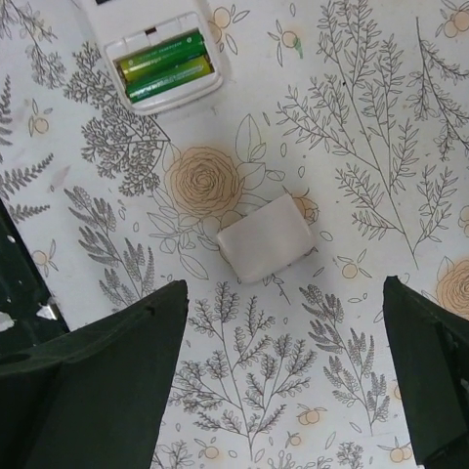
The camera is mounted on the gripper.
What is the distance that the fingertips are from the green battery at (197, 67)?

Roughly 11.7 centimeters

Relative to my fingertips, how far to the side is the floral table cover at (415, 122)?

Right 7.2 centimeters

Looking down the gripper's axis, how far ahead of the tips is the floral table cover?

Roughly 10.5 centimeters

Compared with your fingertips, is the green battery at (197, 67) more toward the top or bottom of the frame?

Top

